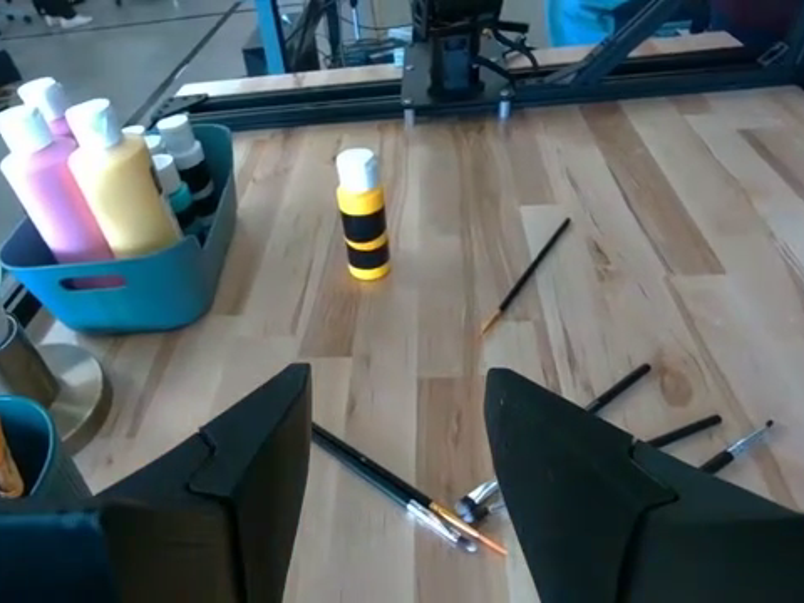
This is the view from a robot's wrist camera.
1. Is the grey-blue bin located at (161,300) right of the claw? Yes or no?
No.
2. is the claw on the left of the yellow bottle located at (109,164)? Yes or no?
No.
3. in the picture, is the yellow bottle down or up relative to the grey-blue bin located at (161,300)?
Up.
